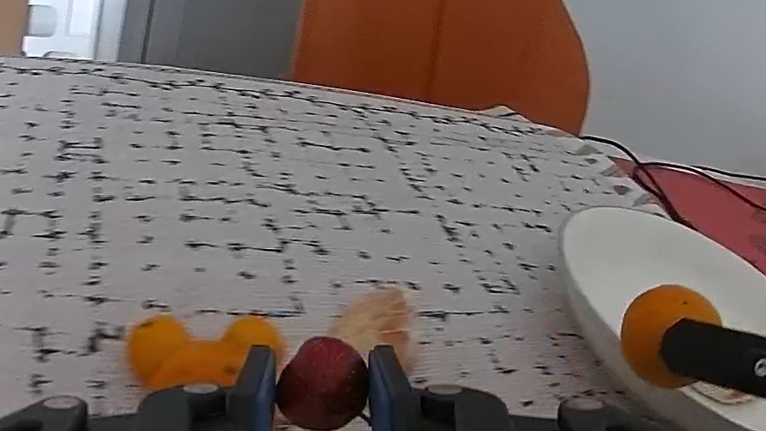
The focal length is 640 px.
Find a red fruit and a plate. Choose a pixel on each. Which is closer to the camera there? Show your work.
Red fruit: pixel (323, 385), depth ≈ 13.3 cm
Plate: pixel (614, 253), depth ≈ 36.3 cm
Depths: 13.3 < 36.3
Closer to the camera: red fruit
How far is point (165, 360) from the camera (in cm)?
20.8
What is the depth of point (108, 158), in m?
0.345
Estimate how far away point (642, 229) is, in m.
0.380
